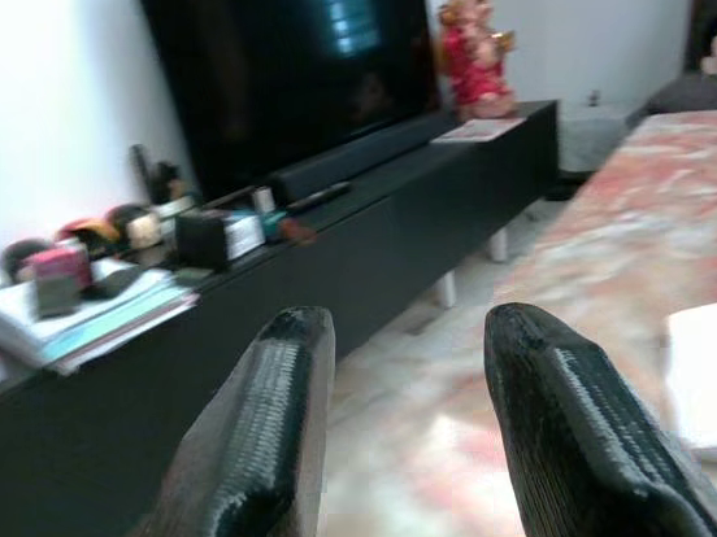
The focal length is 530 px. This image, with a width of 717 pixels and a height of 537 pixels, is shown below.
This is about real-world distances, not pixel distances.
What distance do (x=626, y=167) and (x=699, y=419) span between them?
1.453 ft

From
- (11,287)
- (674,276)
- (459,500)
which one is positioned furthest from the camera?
(11,287)

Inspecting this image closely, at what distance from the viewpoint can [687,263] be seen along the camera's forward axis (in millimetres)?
380

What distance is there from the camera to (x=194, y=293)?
881mm

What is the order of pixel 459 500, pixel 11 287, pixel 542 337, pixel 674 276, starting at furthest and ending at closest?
pixel 11 287
pixel 674 276
pixel 459 500
pixel 542 337

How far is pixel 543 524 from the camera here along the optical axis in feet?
0.23

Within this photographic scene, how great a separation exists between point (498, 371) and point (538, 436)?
0.070 ft

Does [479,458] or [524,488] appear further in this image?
[479,458]

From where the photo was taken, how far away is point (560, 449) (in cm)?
6.2

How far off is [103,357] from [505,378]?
85.2 cm

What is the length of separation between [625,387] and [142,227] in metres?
1.19

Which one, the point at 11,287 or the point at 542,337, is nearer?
the point at 542,337

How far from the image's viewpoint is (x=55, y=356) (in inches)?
29.52

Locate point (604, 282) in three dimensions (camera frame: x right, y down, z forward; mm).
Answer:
(179, 10, 377)

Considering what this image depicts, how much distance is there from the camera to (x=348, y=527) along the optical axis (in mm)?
231

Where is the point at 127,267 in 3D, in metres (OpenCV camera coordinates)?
(-0.392, 0.000, 0.907)

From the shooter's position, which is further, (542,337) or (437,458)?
(437,458)

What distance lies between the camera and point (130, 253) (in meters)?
1.14

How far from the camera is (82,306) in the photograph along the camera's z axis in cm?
82.0

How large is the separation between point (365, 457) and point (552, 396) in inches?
8.59

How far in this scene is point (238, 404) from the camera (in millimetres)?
64

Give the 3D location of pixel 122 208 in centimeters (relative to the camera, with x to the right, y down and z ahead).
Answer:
(-51.7, -13.1, 117.4)

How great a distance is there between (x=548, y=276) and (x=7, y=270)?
1.00 meters
